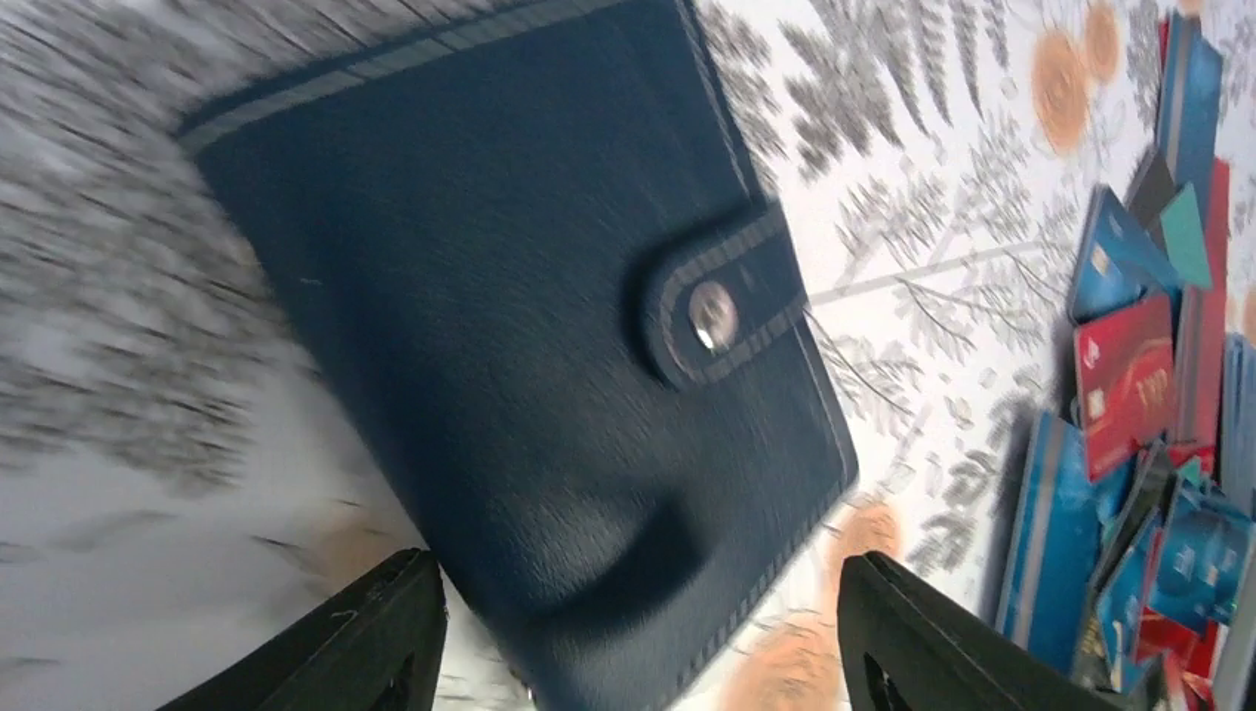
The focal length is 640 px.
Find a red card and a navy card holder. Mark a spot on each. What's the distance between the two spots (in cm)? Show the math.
Red card: at (1123, 344), depth ≈ 23.3 cm
Navy card holder: at (486, 188), depth ≈ 8.2 cm
Offset across the image ≈ 20.0 cm
Depth offset = 23.3 − 8.2 = 15.1 cm
Distance = √(offset across the image² + depth offset²) = √(20.0² + 15.1²) = 25.1 cm
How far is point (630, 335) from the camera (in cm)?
9.4
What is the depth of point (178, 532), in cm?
8.1
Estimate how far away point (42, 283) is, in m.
0.073
